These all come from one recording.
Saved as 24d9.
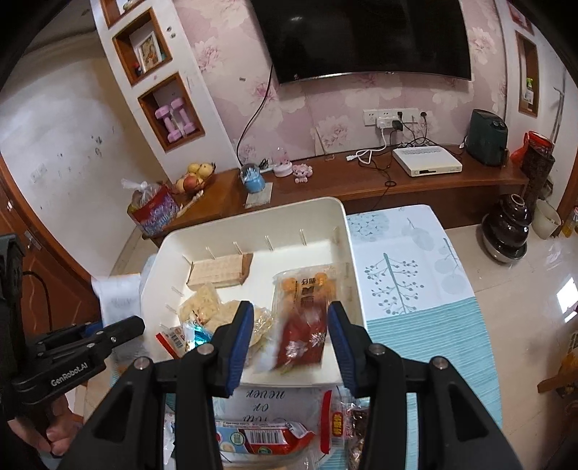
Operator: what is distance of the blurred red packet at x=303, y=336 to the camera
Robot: 0.223 m
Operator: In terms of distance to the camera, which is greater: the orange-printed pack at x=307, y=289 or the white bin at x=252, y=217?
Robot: The white bin
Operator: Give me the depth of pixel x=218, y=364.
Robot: 0.071 m
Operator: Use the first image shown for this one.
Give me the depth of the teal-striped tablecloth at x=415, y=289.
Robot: 0.274 m
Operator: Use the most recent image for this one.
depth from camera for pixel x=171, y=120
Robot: 0.941 m
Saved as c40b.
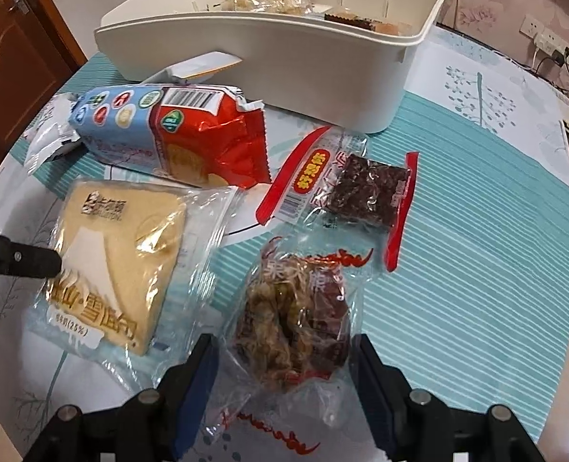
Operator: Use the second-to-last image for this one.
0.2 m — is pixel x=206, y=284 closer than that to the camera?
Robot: Nope
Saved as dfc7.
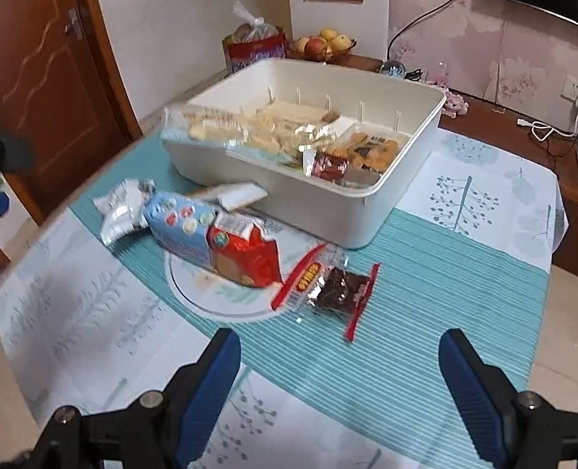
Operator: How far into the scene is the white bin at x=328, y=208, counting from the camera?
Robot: 0.293 m
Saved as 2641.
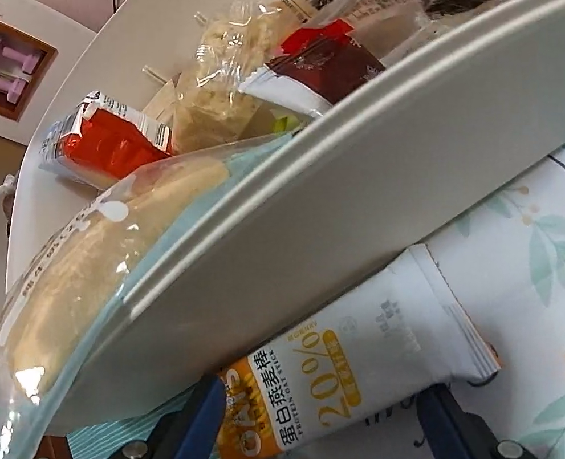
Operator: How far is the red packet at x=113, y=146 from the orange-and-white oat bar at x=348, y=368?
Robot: 0.143 m
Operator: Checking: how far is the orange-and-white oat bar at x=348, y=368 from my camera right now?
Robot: 0.106 m
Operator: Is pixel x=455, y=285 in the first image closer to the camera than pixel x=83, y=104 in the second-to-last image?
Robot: Yep
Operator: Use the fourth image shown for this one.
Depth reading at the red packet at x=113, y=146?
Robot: 0.152 m
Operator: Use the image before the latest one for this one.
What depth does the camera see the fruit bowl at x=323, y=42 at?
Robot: 1.057 m
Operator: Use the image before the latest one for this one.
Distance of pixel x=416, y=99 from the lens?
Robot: 0.398 m
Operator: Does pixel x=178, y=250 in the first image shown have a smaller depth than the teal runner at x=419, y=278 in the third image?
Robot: Nope
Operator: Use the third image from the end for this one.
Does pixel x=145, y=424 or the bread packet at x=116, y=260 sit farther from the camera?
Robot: The bread packet at x=116, y=260
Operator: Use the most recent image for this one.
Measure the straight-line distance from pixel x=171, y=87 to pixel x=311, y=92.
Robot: 0.175 m
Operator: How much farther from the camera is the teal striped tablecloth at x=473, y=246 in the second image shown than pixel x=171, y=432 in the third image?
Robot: 0.091 m
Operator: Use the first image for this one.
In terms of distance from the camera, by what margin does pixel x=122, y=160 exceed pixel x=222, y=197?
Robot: 0.763 m
